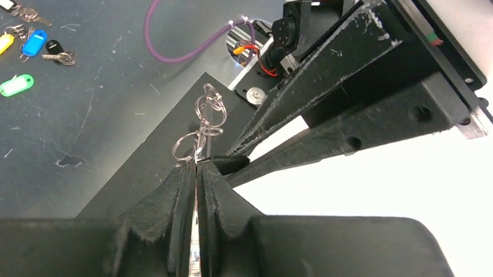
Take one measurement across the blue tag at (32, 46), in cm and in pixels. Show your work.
Real span ≈ 4.9 cm
Opposite edges: (26, 55), (44, 31)
Span in the image = sqrt((44 - 26)^2 + (55 - 31)^2) = 30 px
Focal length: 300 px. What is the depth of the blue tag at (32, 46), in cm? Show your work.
Distance = focal length * real span / span in the image = 300 * 4.9 / 30 = 49.0 cm
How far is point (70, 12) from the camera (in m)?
0.50
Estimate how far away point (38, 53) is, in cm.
47.6
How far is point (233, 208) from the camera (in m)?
0.09
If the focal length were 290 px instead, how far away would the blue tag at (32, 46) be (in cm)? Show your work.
Distance = focal length * real span / span in the image = 290 * 4.9 / 30 = 47.4 cm
